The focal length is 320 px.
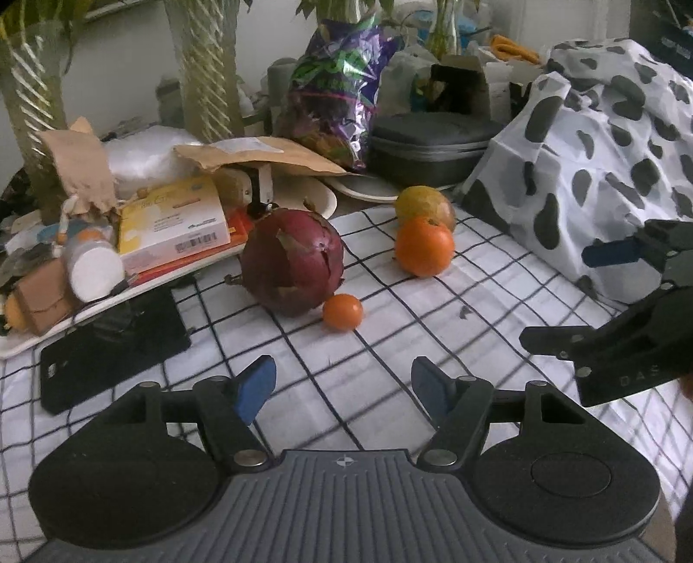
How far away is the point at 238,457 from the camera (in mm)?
60

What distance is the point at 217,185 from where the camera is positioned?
33.0 centimetres

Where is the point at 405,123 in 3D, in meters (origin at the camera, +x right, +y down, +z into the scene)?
(0.078, -0.209, 0.366)

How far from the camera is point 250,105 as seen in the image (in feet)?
2.049

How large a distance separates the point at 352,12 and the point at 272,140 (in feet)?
0.844

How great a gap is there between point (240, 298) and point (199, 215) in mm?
98

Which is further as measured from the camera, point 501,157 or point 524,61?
point 524,61

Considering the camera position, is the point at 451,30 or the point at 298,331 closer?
the point at 298,331

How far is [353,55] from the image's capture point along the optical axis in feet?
1.008

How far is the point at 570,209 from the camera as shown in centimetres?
28.8

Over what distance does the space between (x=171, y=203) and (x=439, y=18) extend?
0.584 m

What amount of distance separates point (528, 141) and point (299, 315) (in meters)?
0.326

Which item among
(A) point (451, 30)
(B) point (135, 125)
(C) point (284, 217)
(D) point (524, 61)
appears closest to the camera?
(C) point (284, 217)

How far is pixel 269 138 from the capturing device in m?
0.342

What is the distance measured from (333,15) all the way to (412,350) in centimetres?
47.1

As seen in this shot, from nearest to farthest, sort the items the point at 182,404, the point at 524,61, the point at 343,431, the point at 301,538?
1. the point at 301,538
2. the point at 182,404
3. the point at 343,431
4. the point at 524,61

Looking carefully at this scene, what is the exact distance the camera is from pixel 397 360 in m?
0.216

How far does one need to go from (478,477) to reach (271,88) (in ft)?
2.512

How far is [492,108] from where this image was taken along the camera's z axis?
1.407 ft

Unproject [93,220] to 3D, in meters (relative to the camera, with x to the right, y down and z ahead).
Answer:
(-0.240, -0.065, 0.236)

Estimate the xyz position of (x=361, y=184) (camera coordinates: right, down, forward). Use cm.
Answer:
(2.1, -12.1, 36.5)

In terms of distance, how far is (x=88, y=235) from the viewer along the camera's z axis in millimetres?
222

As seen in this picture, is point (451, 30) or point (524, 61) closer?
point (451, 30)
